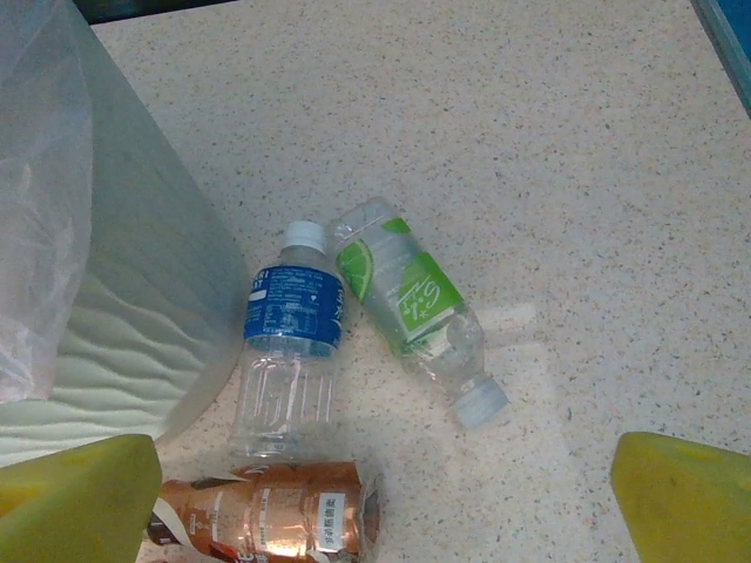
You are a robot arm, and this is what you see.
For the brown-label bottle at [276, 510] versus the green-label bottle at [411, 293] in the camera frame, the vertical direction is down.
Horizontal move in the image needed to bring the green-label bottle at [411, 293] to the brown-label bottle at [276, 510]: left.
